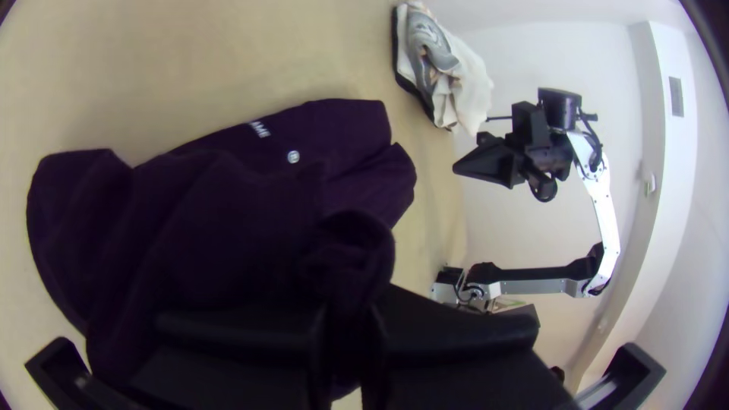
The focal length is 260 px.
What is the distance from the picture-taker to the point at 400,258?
0.427 meters

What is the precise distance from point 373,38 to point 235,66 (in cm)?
26.3

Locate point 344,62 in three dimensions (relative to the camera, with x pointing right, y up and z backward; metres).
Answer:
(-0.002, 0.194, -0.306)

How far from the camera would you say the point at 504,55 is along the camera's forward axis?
3.249ft

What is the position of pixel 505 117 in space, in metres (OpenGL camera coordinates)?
(0.808, 0.471, -1.093)

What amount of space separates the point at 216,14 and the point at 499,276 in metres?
0.620

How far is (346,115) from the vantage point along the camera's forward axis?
0.240 metres

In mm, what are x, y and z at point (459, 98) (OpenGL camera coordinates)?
(224, 220, -449)

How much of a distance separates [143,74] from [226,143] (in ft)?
0.306

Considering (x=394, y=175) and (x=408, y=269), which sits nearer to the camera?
(x=394, y=175)

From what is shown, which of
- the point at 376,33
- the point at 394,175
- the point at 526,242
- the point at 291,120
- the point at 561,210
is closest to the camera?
the point at 291,120

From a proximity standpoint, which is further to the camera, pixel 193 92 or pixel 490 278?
pixel 490 278

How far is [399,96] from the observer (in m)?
0.416

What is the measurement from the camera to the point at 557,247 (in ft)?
3.951

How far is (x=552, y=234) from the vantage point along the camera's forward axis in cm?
120.5

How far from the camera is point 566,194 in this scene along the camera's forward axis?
43.34 inches

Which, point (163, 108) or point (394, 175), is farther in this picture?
point (394, 175)

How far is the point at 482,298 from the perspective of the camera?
19.62 inches

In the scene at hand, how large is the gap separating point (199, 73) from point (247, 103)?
0.178 feet

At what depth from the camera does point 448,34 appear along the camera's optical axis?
1.429ft

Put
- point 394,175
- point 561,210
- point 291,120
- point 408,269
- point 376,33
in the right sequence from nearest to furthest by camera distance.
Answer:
1. point 291,120
2. point 394,175
3. point 376,33
4. point 408,269
5. point 561,210

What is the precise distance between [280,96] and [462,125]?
43.1 cm

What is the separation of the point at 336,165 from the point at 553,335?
2.376 metres
